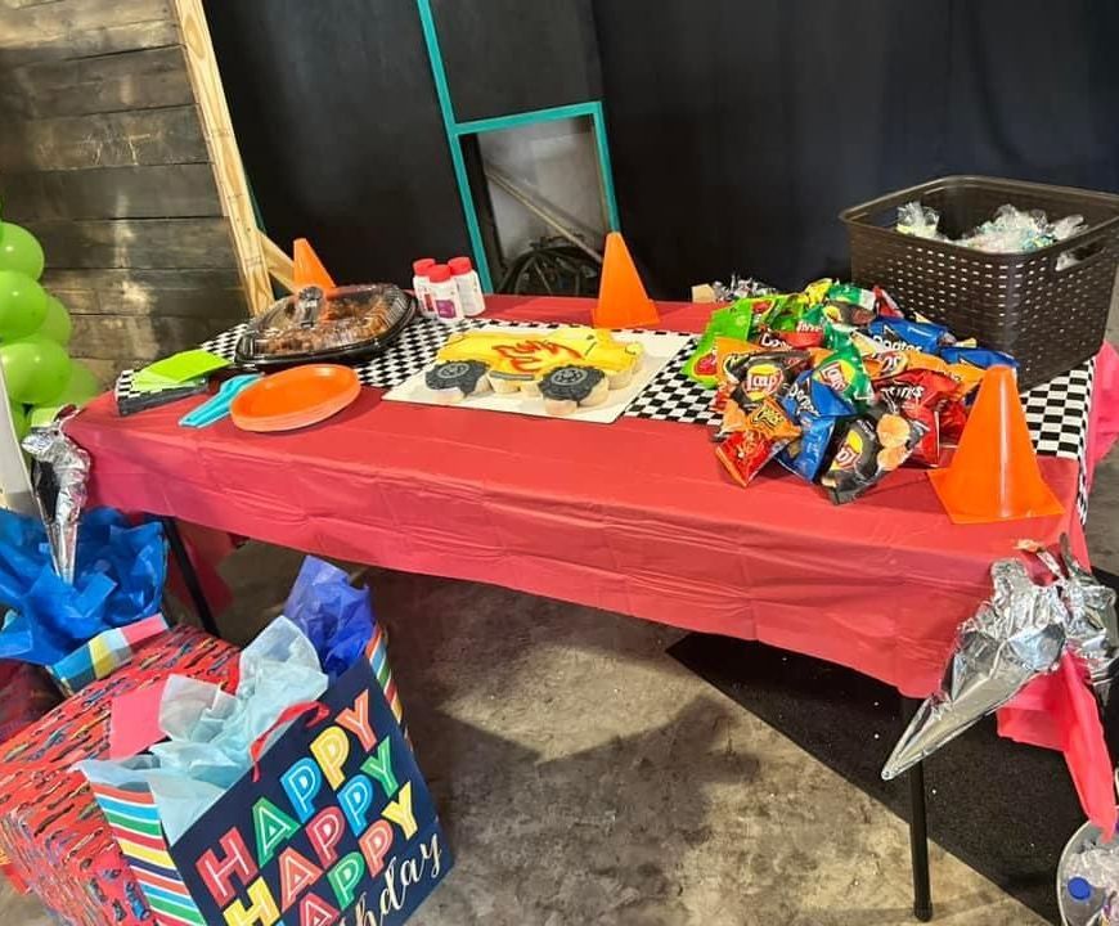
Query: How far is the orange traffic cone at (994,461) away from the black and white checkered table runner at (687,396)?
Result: Somewhere around 0.58 m.
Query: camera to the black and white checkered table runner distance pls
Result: I'd say 2.42 m.
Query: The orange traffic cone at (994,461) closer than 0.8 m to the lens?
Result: no
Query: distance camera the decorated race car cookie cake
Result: I'd say 2.53 m.
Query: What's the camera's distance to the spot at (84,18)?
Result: 3.52 m or so.
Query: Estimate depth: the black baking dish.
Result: Estimated at 2.82 m.
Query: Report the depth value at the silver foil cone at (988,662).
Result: The depth is 1.90 m.
